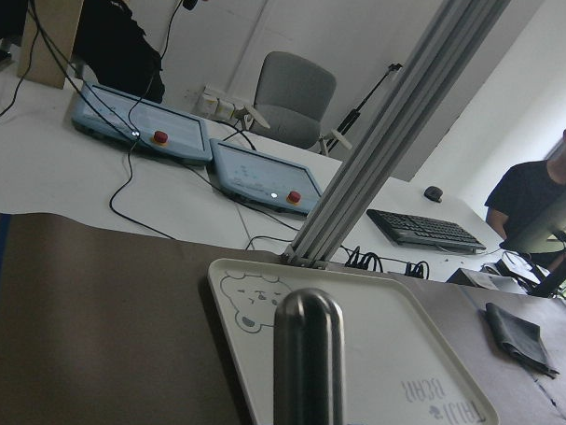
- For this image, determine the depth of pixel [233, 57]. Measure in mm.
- About 2483 millimeters.
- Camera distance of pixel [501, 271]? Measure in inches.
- I'd estimate 54.0 inches.
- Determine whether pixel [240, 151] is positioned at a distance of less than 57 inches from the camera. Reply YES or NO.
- YES.
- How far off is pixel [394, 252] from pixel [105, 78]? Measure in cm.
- Roughly 96.7 centimeters in a straight line.
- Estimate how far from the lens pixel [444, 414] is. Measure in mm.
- Somewhere near 554 millimeters.
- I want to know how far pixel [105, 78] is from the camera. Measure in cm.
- Somewhere near 128.4 centimeters.
